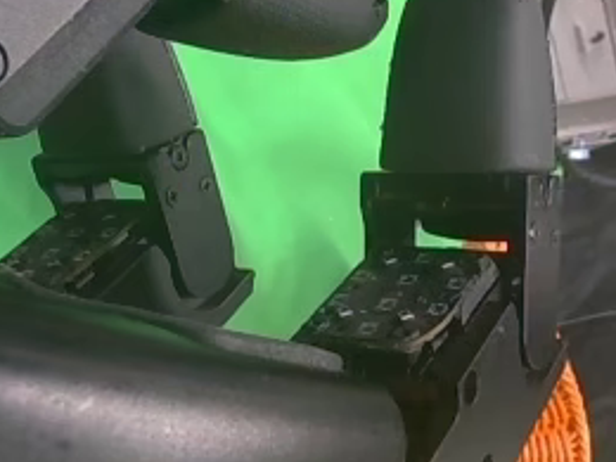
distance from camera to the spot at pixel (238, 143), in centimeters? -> 38.1 cm
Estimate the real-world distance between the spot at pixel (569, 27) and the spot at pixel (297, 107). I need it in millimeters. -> 1966 mm
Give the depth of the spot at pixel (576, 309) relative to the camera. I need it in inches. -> 45.5 in
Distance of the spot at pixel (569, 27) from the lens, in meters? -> 2.223 m
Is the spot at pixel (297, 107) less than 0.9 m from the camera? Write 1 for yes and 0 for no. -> 1
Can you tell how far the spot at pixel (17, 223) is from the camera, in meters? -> 0.273 m
